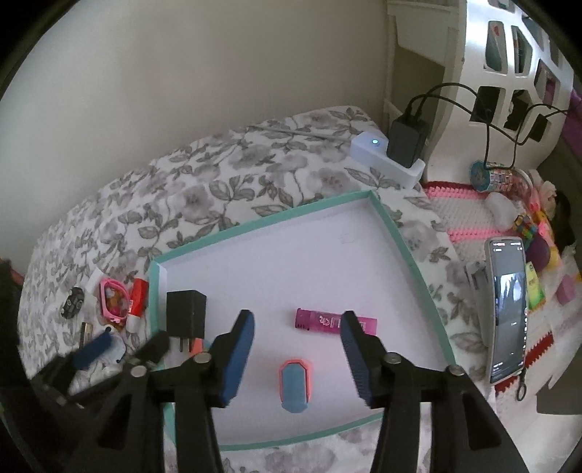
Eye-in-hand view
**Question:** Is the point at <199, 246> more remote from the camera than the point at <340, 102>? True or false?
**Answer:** false

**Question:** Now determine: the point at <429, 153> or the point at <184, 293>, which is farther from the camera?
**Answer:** the point at <429, 153>

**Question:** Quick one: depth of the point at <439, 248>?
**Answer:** 239 millimeters

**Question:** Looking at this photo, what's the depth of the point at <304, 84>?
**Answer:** 388 millimeters

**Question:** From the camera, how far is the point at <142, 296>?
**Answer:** 248 millimeters

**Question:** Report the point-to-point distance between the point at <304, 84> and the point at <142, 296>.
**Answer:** 508 millimeters

